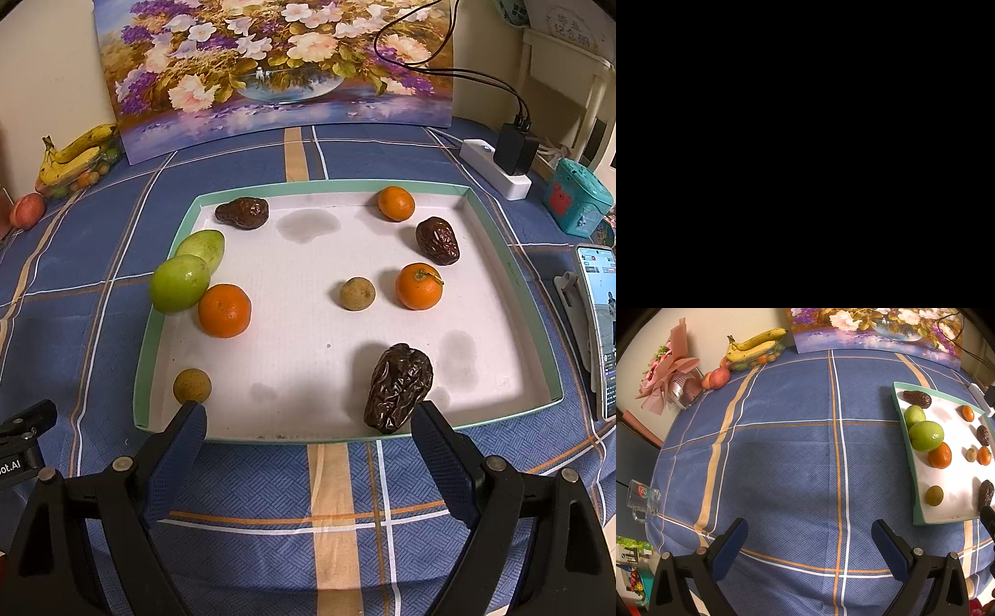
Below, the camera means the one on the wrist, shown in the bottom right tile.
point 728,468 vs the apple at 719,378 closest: point 728,468
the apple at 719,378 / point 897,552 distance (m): 0.543
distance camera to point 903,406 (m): 0.206
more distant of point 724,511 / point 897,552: point 724,511
